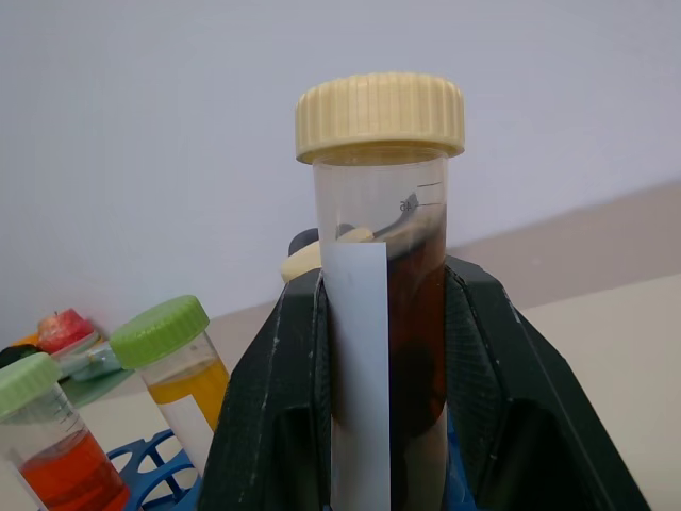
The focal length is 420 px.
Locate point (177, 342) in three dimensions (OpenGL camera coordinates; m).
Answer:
(-0.058, -0.033, -0.155)

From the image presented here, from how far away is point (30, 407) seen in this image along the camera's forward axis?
0.551ft

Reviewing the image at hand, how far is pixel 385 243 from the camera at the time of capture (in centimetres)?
7.4

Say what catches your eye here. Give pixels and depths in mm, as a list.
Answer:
- dark-brown tube (399, 320): 74 mm

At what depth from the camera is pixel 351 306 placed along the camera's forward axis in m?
0.076

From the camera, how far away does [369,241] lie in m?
0.074

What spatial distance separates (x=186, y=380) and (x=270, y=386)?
0.113 meters

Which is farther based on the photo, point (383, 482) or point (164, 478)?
point (164, 478)

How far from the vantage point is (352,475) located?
80mm

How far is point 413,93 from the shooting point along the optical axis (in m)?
0.069

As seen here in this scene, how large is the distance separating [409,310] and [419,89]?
3.7cm

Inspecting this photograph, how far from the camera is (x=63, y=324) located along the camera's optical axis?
2.242 ft

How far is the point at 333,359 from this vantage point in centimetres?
8.0

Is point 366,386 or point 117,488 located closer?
point 366,386

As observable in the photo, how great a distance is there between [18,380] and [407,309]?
16.9 centimetres

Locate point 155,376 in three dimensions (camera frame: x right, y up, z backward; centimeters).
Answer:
(-6.6, -4.6, -15.5)

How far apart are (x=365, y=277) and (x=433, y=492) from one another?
46 millimetres

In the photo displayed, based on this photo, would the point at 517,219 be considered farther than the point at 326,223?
Yes
